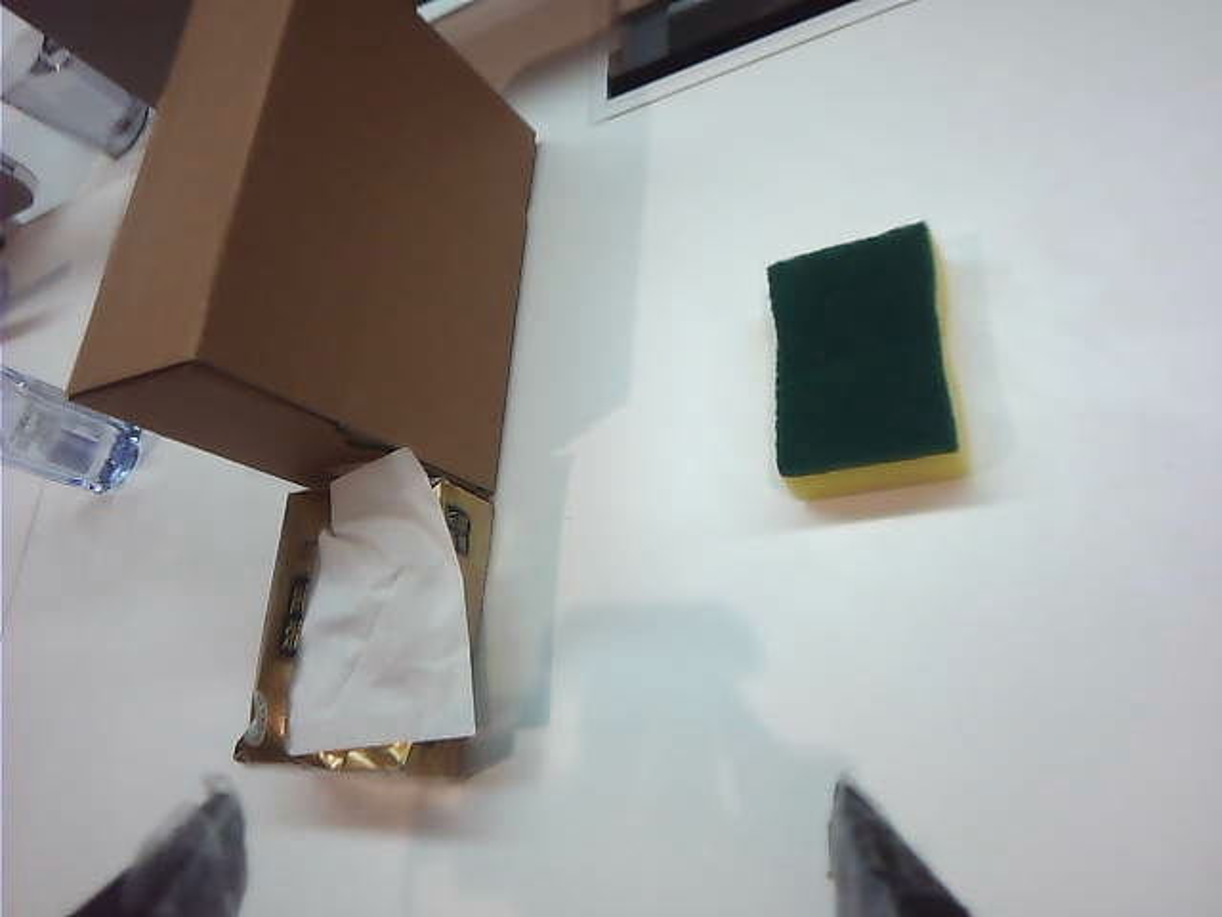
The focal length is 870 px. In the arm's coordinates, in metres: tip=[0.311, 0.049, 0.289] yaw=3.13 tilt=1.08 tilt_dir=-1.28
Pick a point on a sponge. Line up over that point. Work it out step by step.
Sponge: at (862, 352)
Going straight down, the gripper lands at: (972, 859)
Error right in the image ≈ -0.009 m
Error up in the image ≈ 0.185 m
Image right, in the arm's axes = (cos(yaw), sin(yaw)) = (cos(3.13), sin(3.13)) = (-1.000, 0.012)
Image up, in the arm's axes = (-sin(yaw), cos(yaw)) = (-0.012, -1.000)
Move = error right × image right + error up × image up = -0.009 × (-1.000, 0.012) + 0.185 × (-0.012, -1.000) = (0.007, -0.185) m
Target = tip + move = (0.311, 0.049) + (0.007, -0.185) = (0.318, -0.136) m
Length of the move = √(0.007² + (-0.185)²) = 0.185 m
Lined up to begin with (within 0.02 m)? 0.185 ≥ 0.02, so no
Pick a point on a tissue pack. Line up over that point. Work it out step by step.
Tissue pack: at (375, 629)
Going straight down, the gripper lands at: (972, 859)
Error right in the image ≈ -0.231 m
Error up in the image ≈ 0.088 m
Image right, in the arm's axes = (cos(yaw), sin(yaw)) = (cos(3.13), sin(3.13)) = (-1.000, 0.012)
Image up, in the arm's axes = (-sin(yaw), cos(yaw)) = (-0.012, -1.000)
Move = error right × image right + error up × image up = -0.231 × (-1.000, 0.012) + 0.088 × (-0.012, -1.000) = (0.230, -0.091) m
Target = tip + move = (0.311, 0.049) + (0.230, -0.091) = (0.541, -0.042) m
Length of the move = √(0.230² + (-0.091)²) = 0.247 m
Lined up to begin with (within 0.02 m)? 0.247 ≥ 0.02, so no
